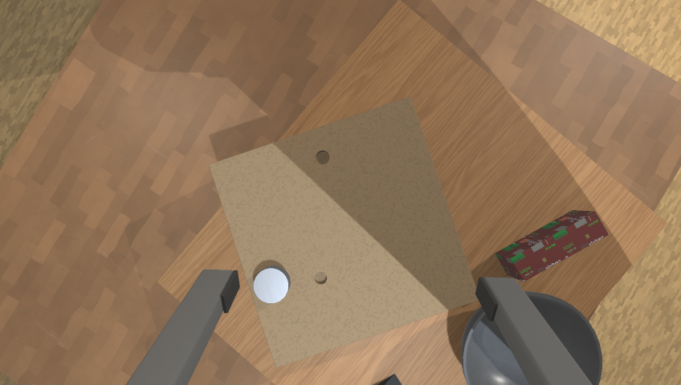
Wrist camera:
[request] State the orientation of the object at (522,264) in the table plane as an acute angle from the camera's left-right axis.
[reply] 29 deg.
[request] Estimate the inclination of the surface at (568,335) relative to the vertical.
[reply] 30 deg.
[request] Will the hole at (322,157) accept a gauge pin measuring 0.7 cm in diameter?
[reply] Yes.
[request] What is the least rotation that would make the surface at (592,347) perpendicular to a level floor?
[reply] 10 deg.
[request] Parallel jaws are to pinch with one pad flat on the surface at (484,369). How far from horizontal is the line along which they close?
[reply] 50 deg.
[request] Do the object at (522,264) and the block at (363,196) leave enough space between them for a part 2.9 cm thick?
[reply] Yes.
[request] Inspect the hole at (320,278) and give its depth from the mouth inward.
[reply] 0.5 cm.
